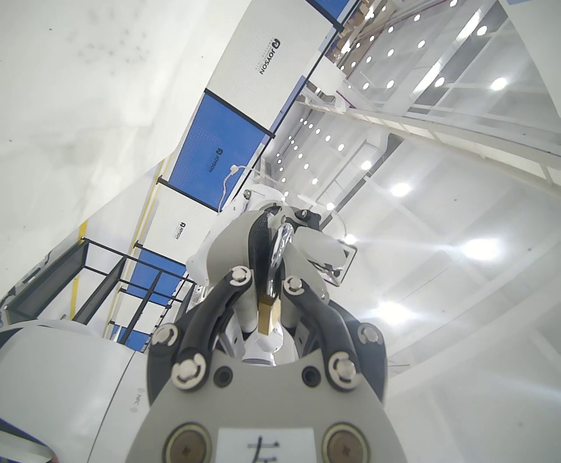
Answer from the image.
Tell me how far it is between the spot at pixel column 461, row 343 and the spot at pixel column 128, row 149. Measure in m. Approx. 9.19 meters
Between the spot at pixel column 461, row 343 and the spot at pixel column 229, row 103, which is at greater depth? The spot at pixel column 461, row 343
If I'm looking through this camera, how far away is the spot at pixel column 445, row 206? Measure in m. Approx. 7.18 meters
